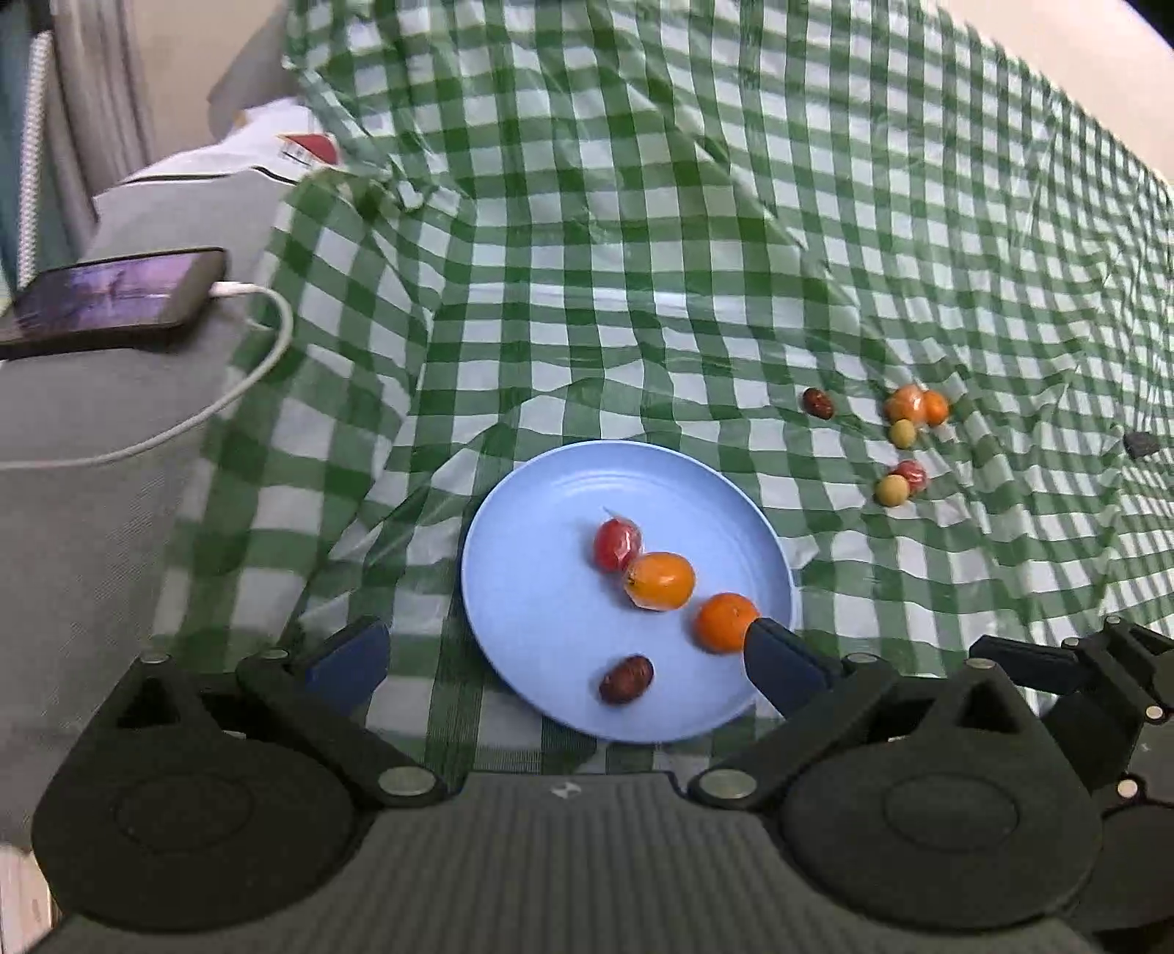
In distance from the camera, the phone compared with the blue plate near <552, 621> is closer.
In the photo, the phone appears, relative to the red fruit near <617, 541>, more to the left.
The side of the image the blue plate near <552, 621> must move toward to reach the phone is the left.
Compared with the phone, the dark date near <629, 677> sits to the right in the photo.
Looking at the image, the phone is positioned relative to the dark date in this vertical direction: up.
